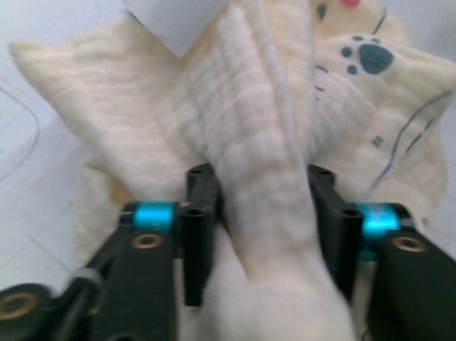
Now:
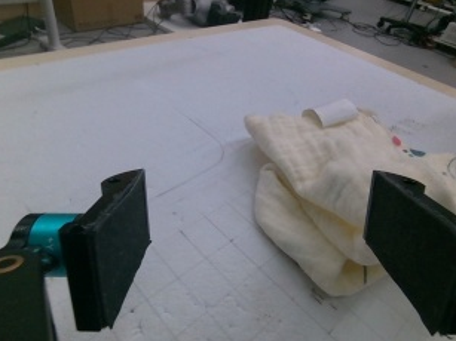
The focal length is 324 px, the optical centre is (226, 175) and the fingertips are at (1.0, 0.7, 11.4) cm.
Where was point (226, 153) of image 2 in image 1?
[43, 133]
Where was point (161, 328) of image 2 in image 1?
out of view
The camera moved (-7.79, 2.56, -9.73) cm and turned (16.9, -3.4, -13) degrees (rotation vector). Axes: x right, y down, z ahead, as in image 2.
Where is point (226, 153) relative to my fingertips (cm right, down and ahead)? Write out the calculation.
In image 1: (43, 133)
Lens distortion: small
Without the rotation = (43, 133) rotated by (-16.9, 3.4, 13) degrees = (72, 192)
Parallax in x = 72 - 226 = -154 px
Pixels from centre = 72 - 226 = -154 px
Depth = (focal length · move right - pixels from centre · move ahead) / parallax = (324 · (-7.79) - (-154) · (-9.73)) / (-154) = (-2523.96 - 1498.42) / (-154) = -4022.38 / (-154) = 26.1 cm
Right of the camera = (x - centre x) · depth / focal length = (226 - 226) · 26.1 / 324 = 0.0 cm
Down from the camera = (y - centre y) · depth / focal length = (153 - 175) · 26.1 / 324 = -1.8 cm
Offset = (right, down, depth) - fingertips = (0.0, -1.8, 26.1) - (1.0, 0.7, 11.4) = (-1.0, -2.5, 14.7) cm
Between the fingers? no
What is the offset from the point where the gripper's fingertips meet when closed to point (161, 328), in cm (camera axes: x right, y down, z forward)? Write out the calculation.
In image 1: out of view, so can't triangulate
Depth by eye ≈ 15.1 cm
Right of the camera = (x - centre x) · depth / focal length = (161 - 226) · 15.1 / 324 = -3.0 cm
Down from the camera = (y - centre y) · depth / focal length = (328 - 175) · 15.1 / 324 = 7.1 cm
Offset = (right, down, depth) - fingertips = (-3.0, 7.1, 15.1) - (1.0, 0.7, 11.4) = (-4.0, 6.4, 3.7) cm
Between the fingers? no
